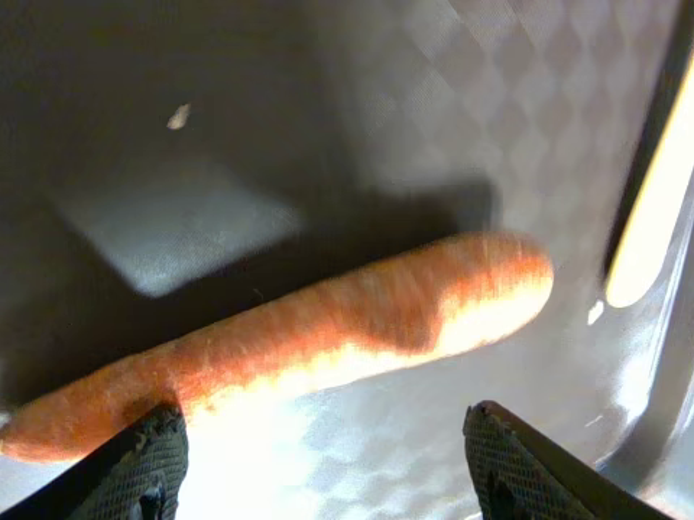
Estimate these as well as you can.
* **the carrot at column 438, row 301 fingertip range:** 4 cm.
